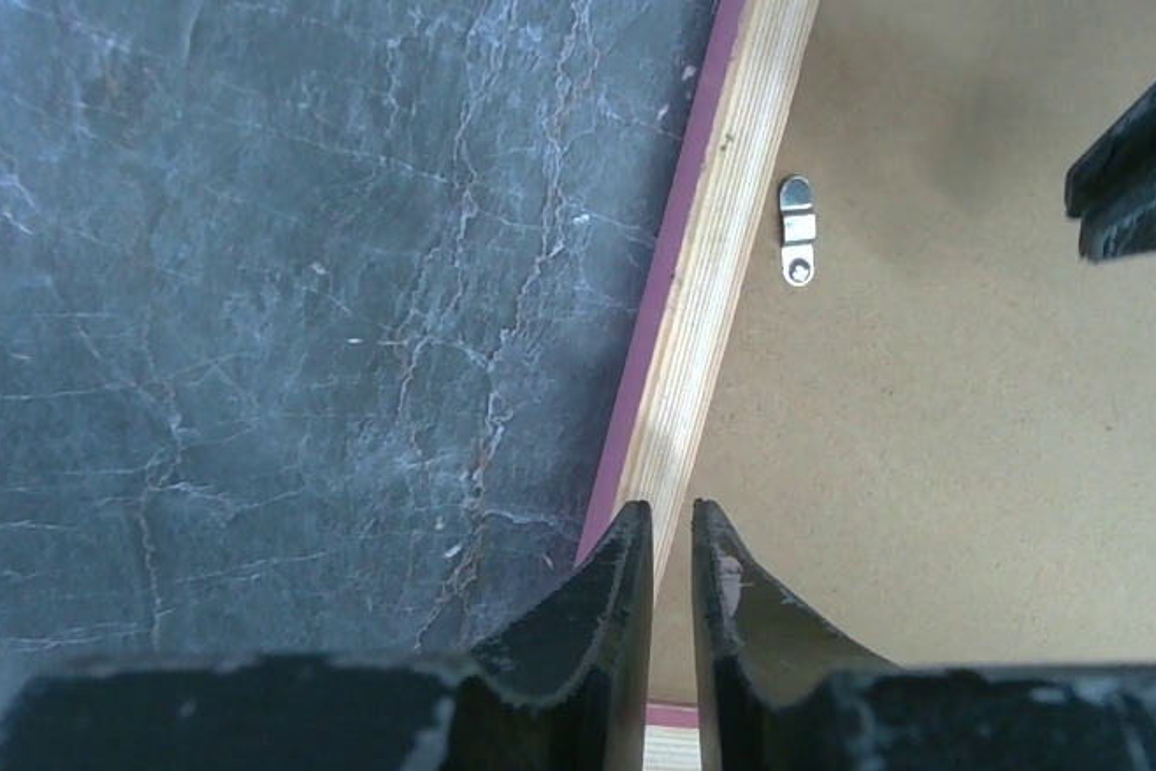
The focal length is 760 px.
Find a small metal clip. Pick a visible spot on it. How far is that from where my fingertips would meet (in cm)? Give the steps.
Where the fingertips would meet: at (669, 519), depth ≈ 14.9 cm
Small metal clip: at (800, 220), depth ≈ 17.0 cm
Ahead = object depth - fingertip depth = 17.0 - 14.9 = 2.1 cm
Right of the fingertips ≈ 2.9 cm
Down from the fingertips ≈ -6.4 cm
Straight-line distance = √(ahead² + right² + down²) = √(2.1² + 2.9² + (-6.4)²) = 7.3 cm
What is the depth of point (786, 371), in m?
0.18
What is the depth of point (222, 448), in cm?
15.4
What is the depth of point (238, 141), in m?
0.14
